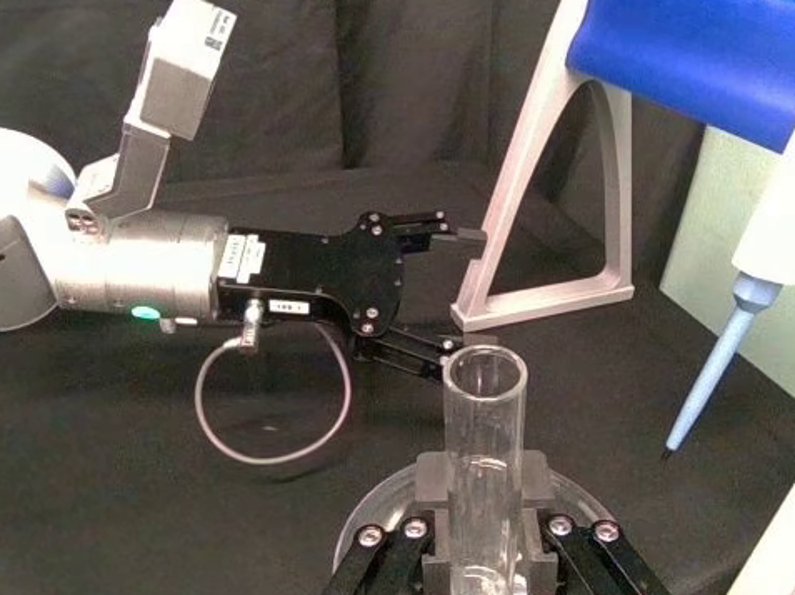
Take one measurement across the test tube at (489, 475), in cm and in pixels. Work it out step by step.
Real size ≈ 1.5 cm
Edges: (449, 475), (520, 475)
Size in the image = 520 − 449 = 71 px
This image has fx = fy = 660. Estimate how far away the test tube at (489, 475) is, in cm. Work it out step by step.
Distance = focal length × real size ÷ size in the image = 660 × 1.5 ÷ 71 = 13.9 cm
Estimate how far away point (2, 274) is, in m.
0.323
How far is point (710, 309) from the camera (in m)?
0.951
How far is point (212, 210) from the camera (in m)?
0.700
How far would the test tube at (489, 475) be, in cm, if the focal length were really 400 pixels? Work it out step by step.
Distance = focal length × real size ÷ size in the image = 400 × 1.5 ÷ 71 = 8.5 cm
